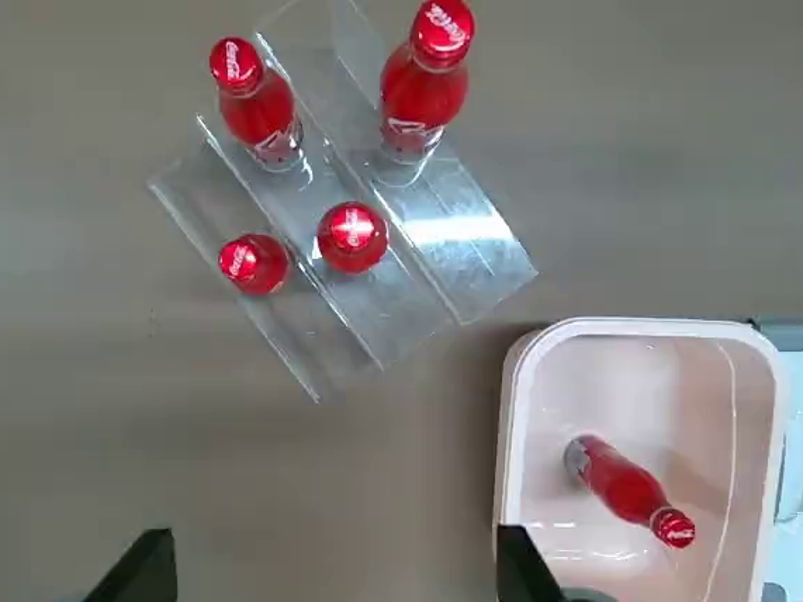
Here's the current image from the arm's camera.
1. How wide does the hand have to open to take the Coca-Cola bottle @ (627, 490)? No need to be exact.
2 in
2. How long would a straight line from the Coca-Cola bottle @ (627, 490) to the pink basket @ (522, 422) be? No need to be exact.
5 in
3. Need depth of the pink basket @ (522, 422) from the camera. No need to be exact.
18 in
